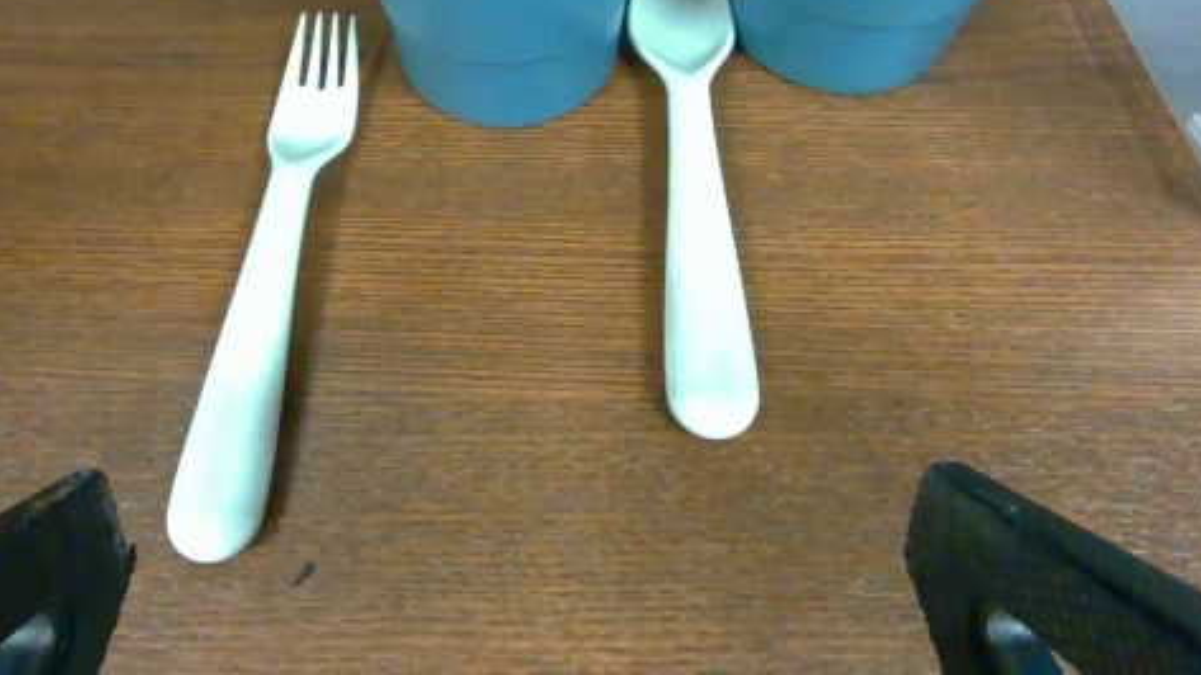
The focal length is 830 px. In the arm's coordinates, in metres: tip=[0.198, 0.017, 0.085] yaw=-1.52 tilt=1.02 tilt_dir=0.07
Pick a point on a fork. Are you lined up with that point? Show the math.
Fork: at (227, 460)
Going straight down, the gripper lands at: (537, 617)
Error right in the image ≈ -0.070 m
Error up in the image ≈ 0.032 m
Image right, in the arm's axes = (cos(yaw), sin(yaw)) = (cos(-1.52), sin(-1.52)) = (0.051, -0.999)
Image up, in the arm's axes = (-sin(yaw), cos(yaw)) = (0.999, 0.051)
Move = error right · image right + error up · image up = -0.070 · (0.051, -0.999) + 0.032 · (0.999, 0.051) = (0.028, 0.072) m
Goal = tip + move = (0.198, 0.017) + (0.028, 0.072) = (0.226, 0.089) m
Length of the move = √(0.028² + 0.072²) = 0.077 m
Lined up (within 0.02 m)? 0.077 ≥ 0.02, so no
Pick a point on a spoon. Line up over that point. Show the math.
Spoon: at (684, 31)
Going straight down, the gripper lands at: (537, 617)
Error right in the image ≈ 0.046 m
Error up in the image ≈ 0.164 m
Image right, in the arm's axes = (cos(yaw), sin(yaw)) = (cos(-1.52), sin(-1.52)) = (0.051, -0.999)
Image up, in the arm's axes = (-sin(yaw), cos(yaw)) = (0.999, 0.051)
Move = error right · image right + error up · image up = 0.046 · (0.051, -0.999) + 0.164 · (0.999, 0.051) = (0.166, -0.038) m
Goal = tip + move = (0.198, 0.017) + (0.166, -0.038) = (0.364, -0.021) m
Length of the move = √(0.166² + (-0.038)²) = 0.170 m
Lined up before moving (within 0.02 m)? 0.170 ≥ 0.02, so no
